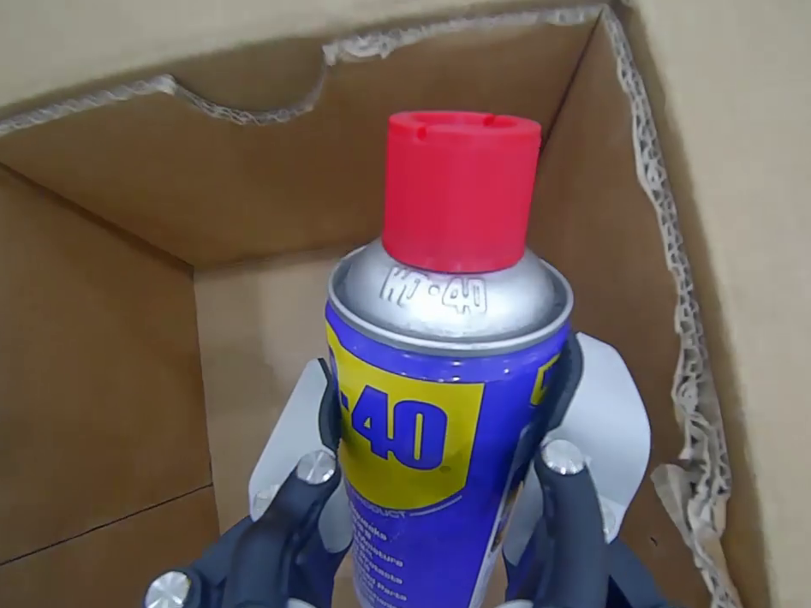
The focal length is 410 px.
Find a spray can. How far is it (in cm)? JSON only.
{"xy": [420, 443], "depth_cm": 9.5}
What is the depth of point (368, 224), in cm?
24.3
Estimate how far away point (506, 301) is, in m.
0.084
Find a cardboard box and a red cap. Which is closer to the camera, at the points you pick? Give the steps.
Cardboard box: at (84, 341), depth ~ 17.5 cm
Red cap: at (461, 186), depth ~ 7.6 cm
Compare the depths: 7.6 < 17.5
Closer to the camera: red cap
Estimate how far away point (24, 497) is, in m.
0.139
